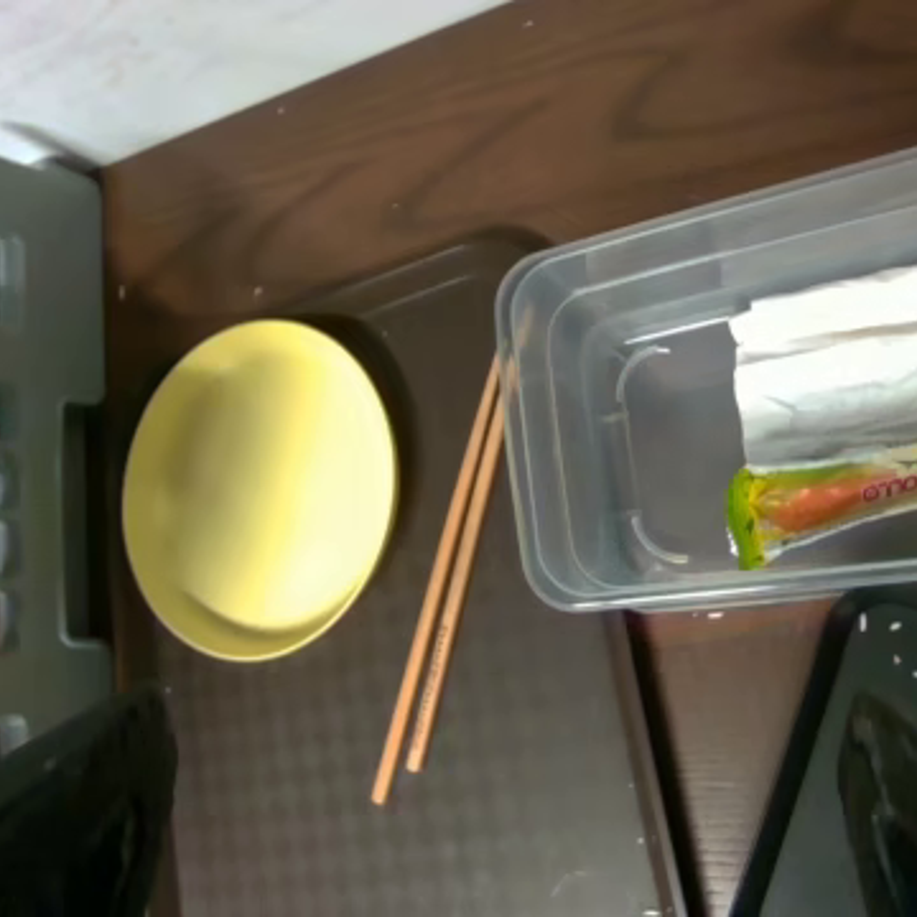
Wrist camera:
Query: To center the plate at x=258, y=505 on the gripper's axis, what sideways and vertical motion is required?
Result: 13.7 cm left, 14.9 cm down
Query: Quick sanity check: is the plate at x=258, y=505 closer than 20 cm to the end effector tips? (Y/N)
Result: N
